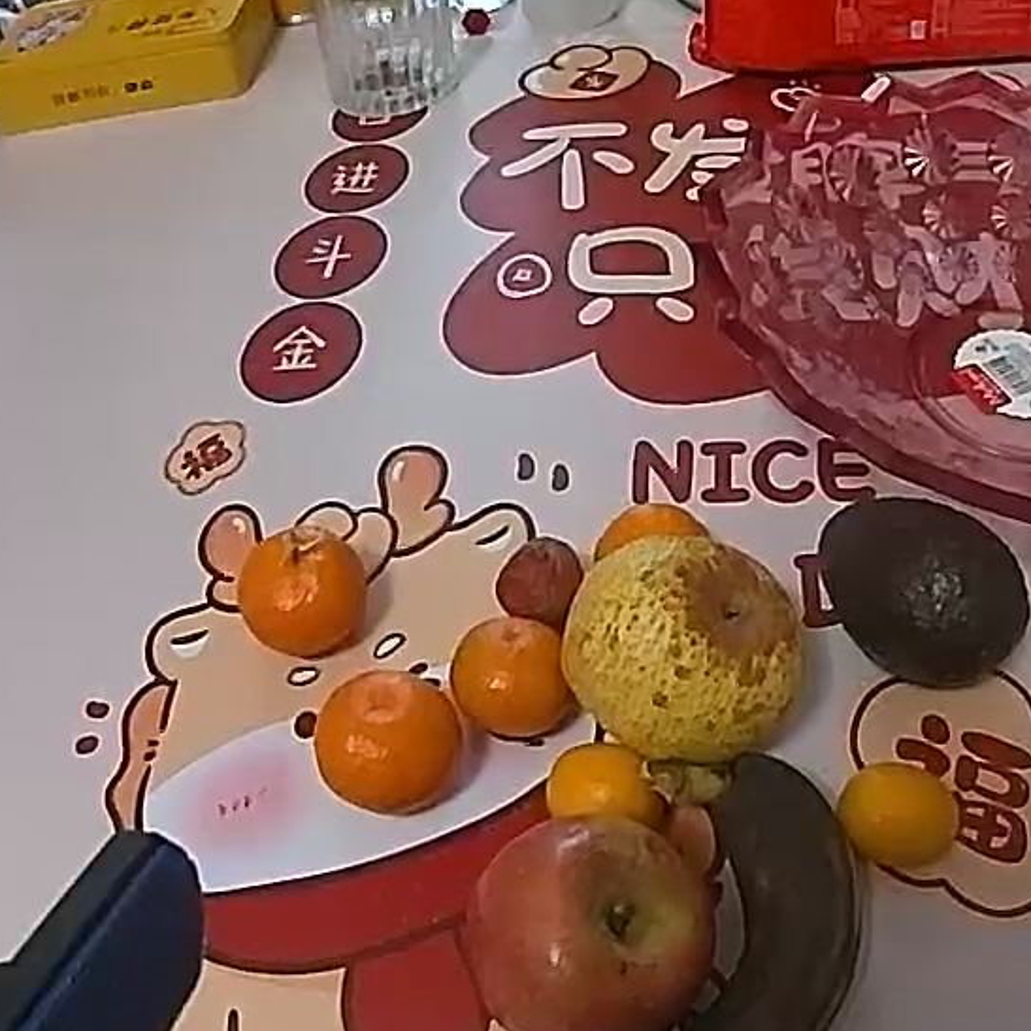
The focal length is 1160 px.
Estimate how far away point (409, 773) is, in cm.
33.8
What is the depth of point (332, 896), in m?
0.336
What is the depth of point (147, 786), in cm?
35.8
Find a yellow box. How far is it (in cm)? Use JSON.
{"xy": [172, 42], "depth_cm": 61.1}
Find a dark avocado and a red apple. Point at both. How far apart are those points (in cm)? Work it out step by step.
Dark avocado: pixel (926, 587), depth ≈ 35.7 cm
Red apple: pixel (590, 918), depth ≈ 28.1 cm
Offset in the image plane ≈ 12.8 cm
Depth offset = 35.7 − 28.1 = 7.6 cm
Straight-line distance = √(offset in the image plane² + depth offset²) = √(12.8² + 7.6²) = 14.9 cm
